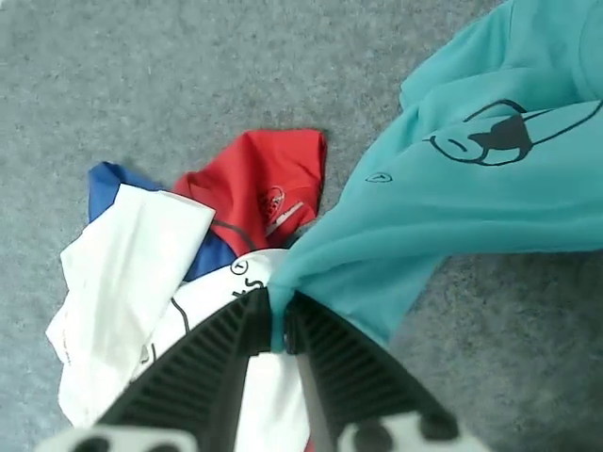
Taking depth into account, the spot at pixel x=581, y=424 and the spot at pixel x=199, y=92 are 376 millimeters apart.
Seen from the camera, of the spot at pixel x=154, y=415 and the spot at pixel x=199, y=92 the further one is the spot at pixel x=199, y=92.
Between the spot at pixel x=581, y=424 and the spot at pixel x=335, y=188, the one lying at greater depth is the spot at pixel x=335, y=188.
The range from the camera to the spot at pixel x=203, y=102 is 380 millimeters.
Comparing how far the spot at pixel x=414, y=400 and the spot at pixel x=272, y=332 are from the camera, the nearer is the spot at pixel x=414, y=400.
distance from the spot at pixel x=203, y=102 to the spot at pixel x=154, y=415 is roughly 338 millimeters
A string stretched from the spot at pixel x=414, y=400 to the spot at pixel x=272, y=332 would measure 51 millimeters.
